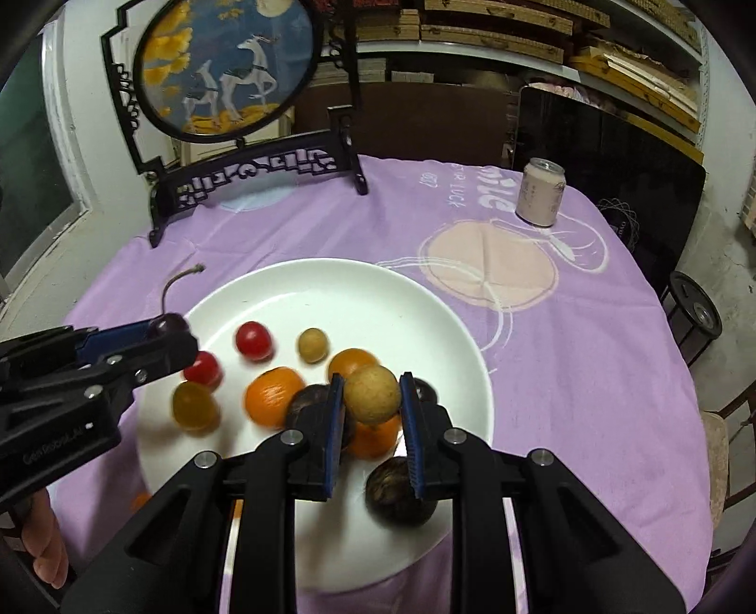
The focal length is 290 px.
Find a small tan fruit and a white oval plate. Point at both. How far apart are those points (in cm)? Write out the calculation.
Small tan fruit: at (371, 388), depth ~ 10.8 cm
White oval plate: at (366, 305), depth ~ 24.9 cm
Offset across the image ~ 3.4 cm
Depth offset = 24.9 - 10.8 = 14.1 cm
Distance = sqrt(offset across the image**2 + depth offset**2) = sqrt(3.4**2 + 14.1**2) = 14.5 cm
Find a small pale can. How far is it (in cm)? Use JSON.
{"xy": [544, 184], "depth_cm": 31.5}
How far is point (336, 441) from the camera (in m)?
0.085
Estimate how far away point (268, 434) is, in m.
0.181
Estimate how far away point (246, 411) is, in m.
0.167
